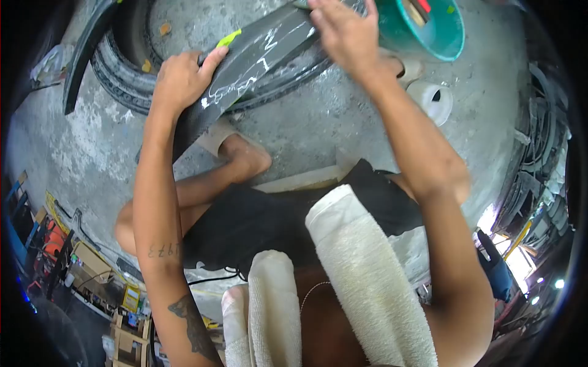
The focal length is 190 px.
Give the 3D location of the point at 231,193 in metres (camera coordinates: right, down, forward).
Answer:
(-0.142, 0.029, 0.419)

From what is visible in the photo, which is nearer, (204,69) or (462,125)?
(204,69)

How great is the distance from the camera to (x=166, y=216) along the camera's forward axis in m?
0.21

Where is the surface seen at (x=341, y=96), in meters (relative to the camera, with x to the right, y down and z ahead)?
(0.162, -0.282, 0.567)

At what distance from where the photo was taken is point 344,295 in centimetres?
15.6

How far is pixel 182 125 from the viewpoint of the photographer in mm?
258

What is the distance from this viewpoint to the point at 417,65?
43.0 centimetres

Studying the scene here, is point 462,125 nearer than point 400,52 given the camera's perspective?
No

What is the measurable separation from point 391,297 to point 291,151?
55.7 cm

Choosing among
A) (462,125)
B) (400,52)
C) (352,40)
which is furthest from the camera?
(462,125)

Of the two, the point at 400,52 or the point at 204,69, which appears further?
the point at 400,52

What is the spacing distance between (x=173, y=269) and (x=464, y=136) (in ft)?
4.39

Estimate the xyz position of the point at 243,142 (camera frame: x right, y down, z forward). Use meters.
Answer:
(-0.142, -0.112, 0.523)

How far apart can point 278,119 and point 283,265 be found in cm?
46.6

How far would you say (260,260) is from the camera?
0.778 ft

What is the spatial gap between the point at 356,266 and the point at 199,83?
31.0cm

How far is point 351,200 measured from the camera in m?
0.26

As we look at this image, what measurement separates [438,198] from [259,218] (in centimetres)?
32.9

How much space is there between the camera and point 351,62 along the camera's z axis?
22.8 centimetres

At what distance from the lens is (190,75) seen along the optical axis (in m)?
0.20

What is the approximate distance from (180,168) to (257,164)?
12.29 inches

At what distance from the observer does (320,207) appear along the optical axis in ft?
0.86

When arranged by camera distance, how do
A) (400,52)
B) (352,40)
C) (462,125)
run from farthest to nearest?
(462,125) > (400,52) > (352,40)
